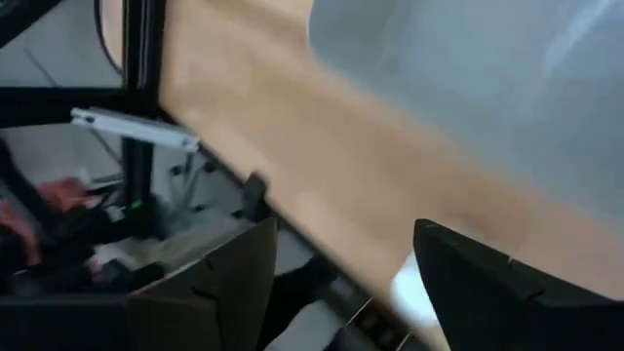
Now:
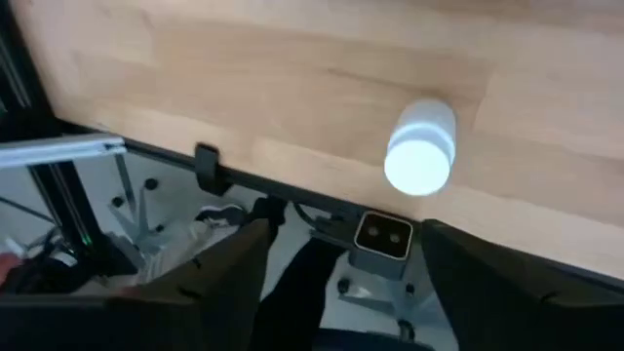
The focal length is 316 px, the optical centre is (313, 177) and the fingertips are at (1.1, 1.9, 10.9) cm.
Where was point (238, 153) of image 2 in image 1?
[285, 193]
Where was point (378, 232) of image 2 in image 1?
[375, 323]
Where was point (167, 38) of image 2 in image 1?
[263, 82]
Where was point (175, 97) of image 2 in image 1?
[252, 127]
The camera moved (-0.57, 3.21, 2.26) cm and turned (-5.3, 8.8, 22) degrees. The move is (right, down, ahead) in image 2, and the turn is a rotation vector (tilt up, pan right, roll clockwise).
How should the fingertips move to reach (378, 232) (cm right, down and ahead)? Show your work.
In image 1: (375, 323)
Lens distortion: small
Without the rotation = (375, 323) rotated by (5.3, -8.8, -22) degrees = (367, 263)
Parallax in y = 263 - 232 = 31 px
Pixels from centre = 263 - 177 = 86 px
Depth = (focal length · move down - pixels from centre · move ahead) / parallax = (316 · 3.21 - 86 · 2.26) / 31 = (1014.36 - 194.36) / 31 = 820 / 31 = 26.5 cm
Right of the camera = (x - centre x) · depth / focal length = (378 - 313) · 26.5 / 316 = 5.5 cm
Down from the camera = (y - centre y) · depth / focal length = (232 - 177) · 26.5 / 316 = 4.6 cm
From the fingertips = (right, down, depth) - fingertips = (5.5, 4.6, 26.5) - (1.1, 1.9, 10.9) = (4.4, 2.7, 15.6) cm
Would closing now pinch that exact spot? no
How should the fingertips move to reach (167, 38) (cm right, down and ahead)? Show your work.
In image 1: (263, 82)
Lens distortion: small
Without the rotation = (263, 82) rotated by (5.3, -8.8, -22) degrees = (169, 82)
Parallax in y = 82 - 38 = 44 px
Pixels from centre = 82 - 177 = -95 px
Depth = (focal length · move down - pixels from centre · move ahead) / parallax = (316 · 3.21 - (-95) · 2.26) / 44 = (1014.36 - (-214.7)) / 44 = 1229.06 / 44 = 27.9 cm
Right of the camera ≈ -13.1 cm
Down from the camera ≈ -12.4 cm
From the fingertips = (right, down, depth) - fingertips = (-13.1, -12.4, 27.9) - (1.1, 1.9, 10.9) = (-14.2, -14.3, 17.0) cm
Would closing now pinch that exact spot? no
